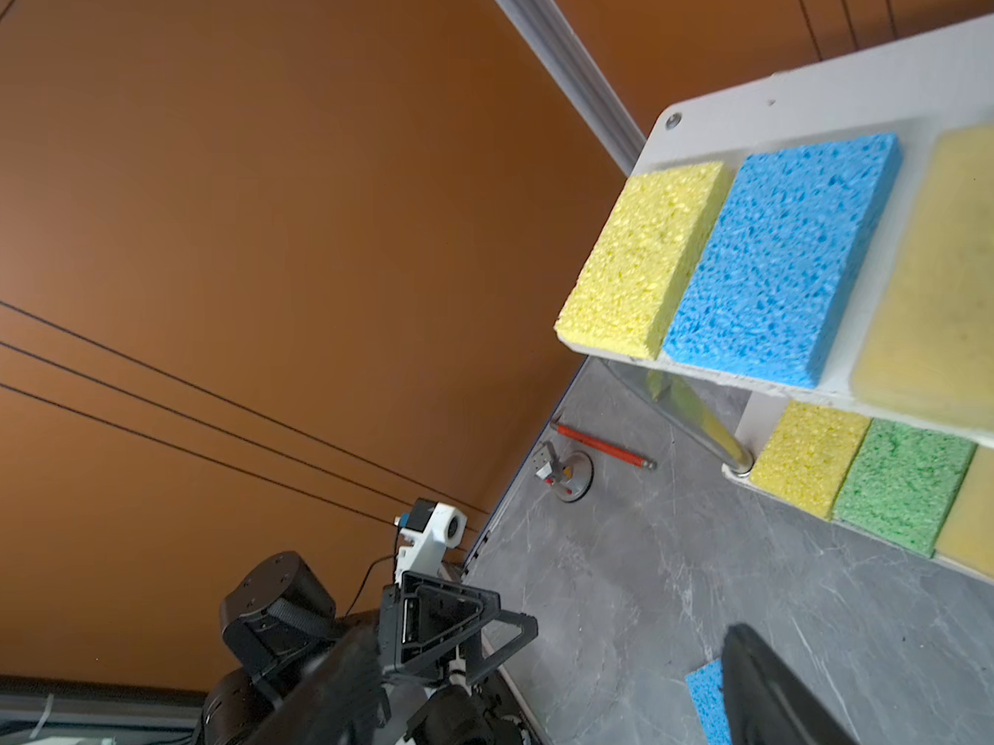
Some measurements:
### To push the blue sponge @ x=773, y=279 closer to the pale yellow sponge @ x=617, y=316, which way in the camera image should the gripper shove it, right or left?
Left.

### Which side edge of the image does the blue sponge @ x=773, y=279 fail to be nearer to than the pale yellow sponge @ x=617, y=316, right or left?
Left.

